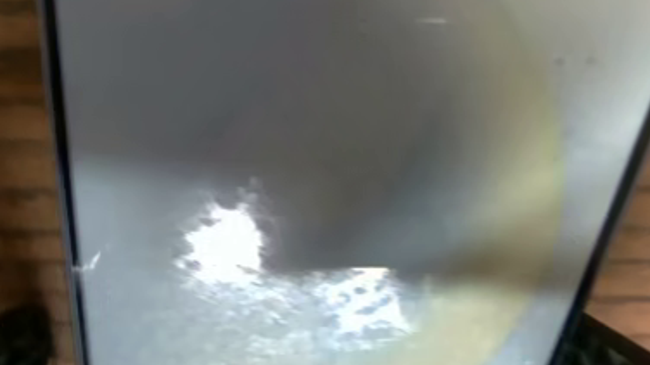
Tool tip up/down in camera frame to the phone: up
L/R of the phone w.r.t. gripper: right
